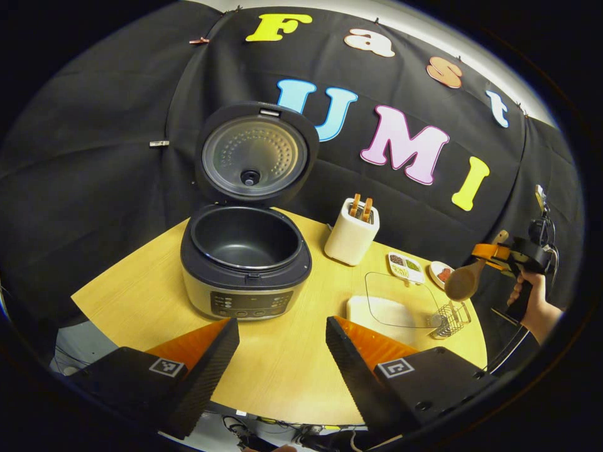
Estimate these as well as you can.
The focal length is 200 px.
<question>Could you check which is nearer to the camera, the point at [403, 346] or the point at [147, 105]? Answer in JSON.</question>
<answer>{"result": "point at [403, 346]"}</answer>
<question>How far into the scene is the point at [251, 236], counting from the camera in mm? Answer in JSON.</question>
<answer>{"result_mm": 460}</answer>
<question>The point at [359, 113] is less than 1000 millimetres from camera, true? Answer in JSON.</question>
<answer>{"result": true}</answer>
<question>From the camera, how far is the point at [159, 223] in mm? Answer in JSON.</question>
<answer>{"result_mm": 883}</answer>
